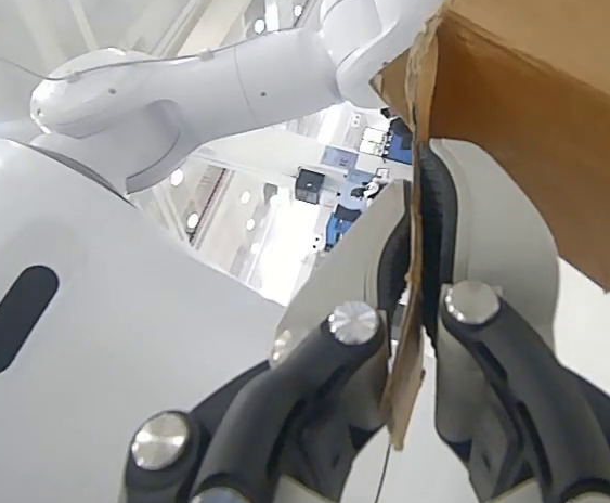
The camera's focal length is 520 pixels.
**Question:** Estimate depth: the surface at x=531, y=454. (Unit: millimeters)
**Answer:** It's 67 millimeters away.

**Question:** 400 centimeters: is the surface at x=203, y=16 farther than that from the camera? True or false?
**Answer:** True

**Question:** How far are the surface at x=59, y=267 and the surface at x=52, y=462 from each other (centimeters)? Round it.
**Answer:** I'd say 12 centimeters.

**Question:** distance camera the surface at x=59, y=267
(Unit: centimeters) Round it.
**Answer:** Maybe 38 centimeters.

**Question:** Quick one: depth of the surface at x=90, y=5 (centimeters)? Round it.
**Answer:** The surface at x=90, y=5 sits about 497 centimeters away.

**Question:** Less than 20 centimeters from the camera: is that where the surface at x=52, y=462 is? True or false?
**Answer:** False

